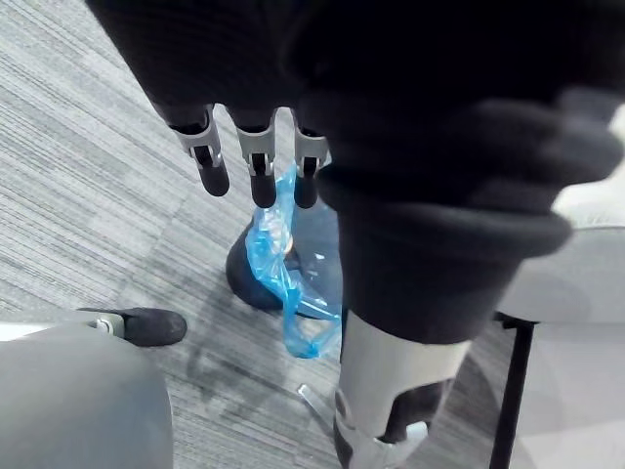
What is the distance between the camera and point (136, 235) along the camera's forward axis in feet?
1.728

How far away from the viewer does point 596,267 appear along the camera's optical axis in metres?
0.448

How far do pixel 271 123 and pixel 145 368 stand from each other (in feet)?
0.506

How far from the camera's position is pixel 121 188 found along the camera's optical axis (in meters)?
0.525

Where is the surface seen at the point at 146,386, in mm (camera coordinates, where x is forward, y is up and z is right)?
(164, -79, -95)

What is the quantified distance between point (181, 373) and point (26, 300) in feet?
0.856

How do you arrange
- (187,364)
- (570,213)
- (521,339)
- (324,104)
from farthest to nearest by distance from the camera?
(521,339), (187,364), (570,213), (324,104)

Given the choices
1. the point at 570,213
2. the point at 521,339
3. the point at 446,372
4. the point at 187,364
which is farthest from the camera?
the point at 521,339

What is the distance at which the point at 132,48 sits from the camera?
0.204 feet

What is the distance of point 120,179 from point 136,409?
19.74 inches

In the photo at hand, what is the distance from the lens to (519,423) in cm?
84.2

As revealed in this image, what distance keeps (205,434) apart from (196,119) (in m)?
0.599

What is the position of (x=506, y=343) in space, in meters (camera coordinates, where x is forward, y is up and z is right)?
(0.943, -0.317, 0.599)

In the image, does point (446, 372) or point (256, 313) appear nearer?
point (446, 372)

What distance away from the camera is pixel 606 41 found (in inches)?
1.44

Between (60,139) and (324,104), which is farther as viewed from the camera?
(60,139)

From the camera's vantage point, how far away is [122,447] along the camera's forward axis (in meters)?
0.129

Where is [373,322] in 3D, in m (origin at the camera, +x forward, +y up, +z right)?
(0.071, -0.019, 0.013)

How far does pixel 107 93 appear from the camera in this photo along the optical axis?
534mm

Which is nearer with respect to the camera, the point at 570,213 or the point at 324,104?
the point at 324,104

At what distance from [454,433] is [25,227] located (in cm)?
102.4

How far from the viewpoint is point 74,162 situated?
499mm

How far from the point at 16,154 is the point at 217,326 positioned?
0.428m
